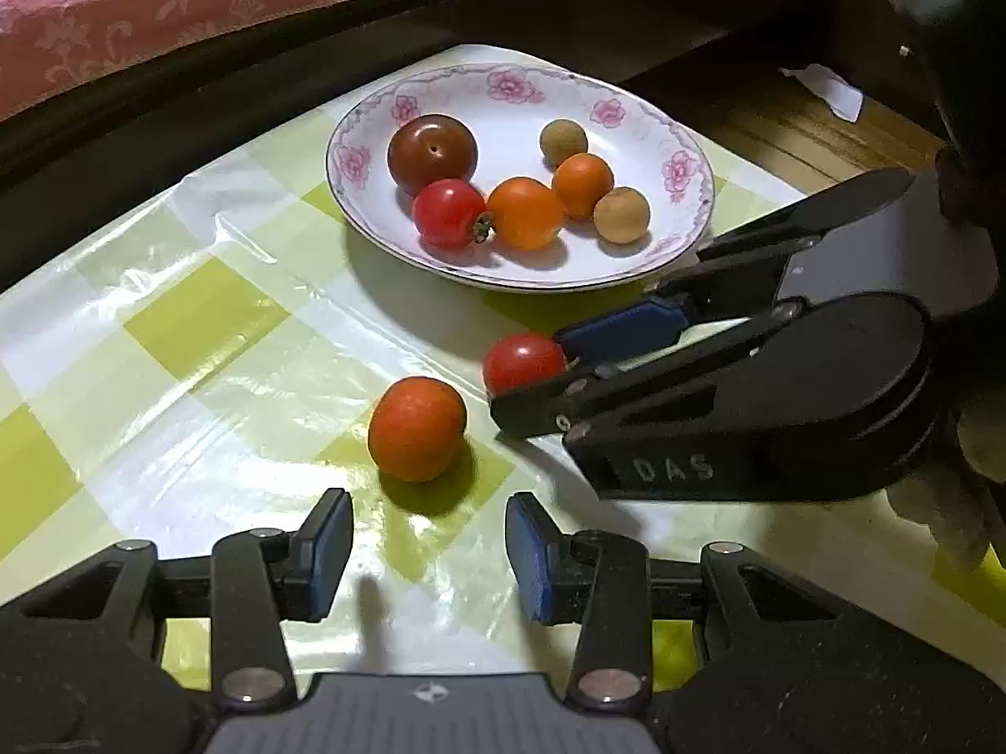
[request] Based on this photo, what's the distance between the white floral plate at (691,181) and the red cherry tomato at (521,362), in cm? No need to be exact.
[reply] 14cm
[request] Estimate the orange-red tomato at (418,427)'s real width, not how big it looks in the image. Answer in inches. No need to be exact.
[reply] 1in
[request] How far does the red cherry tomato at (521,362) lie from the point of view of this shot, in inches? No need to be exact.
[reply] 8in
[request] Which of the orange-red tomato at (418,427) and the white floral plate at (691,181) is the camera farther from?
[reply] the white floral plate
